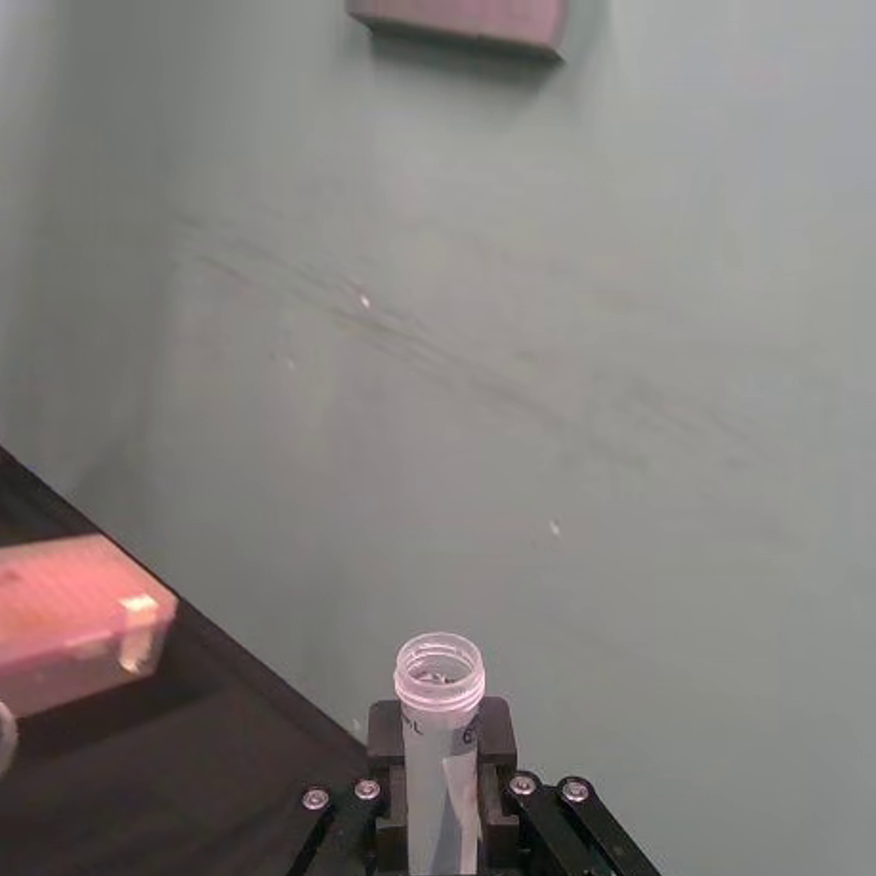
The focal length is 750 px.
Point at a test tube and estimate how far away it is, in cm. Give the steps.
Position in the image: (439, 668)
Edge pixels: (405, 754), (476, 754)
Size in the image = 476 - 405 = 71 px
True size: about 1.4 cm
Distance = focal length * true size / size in the image = 750 * 1.4 / 71 = 14.8 cm
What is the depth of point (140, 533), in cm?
112.2
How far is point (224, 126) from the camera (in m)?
0.954
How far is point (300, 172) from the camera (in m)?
0.895
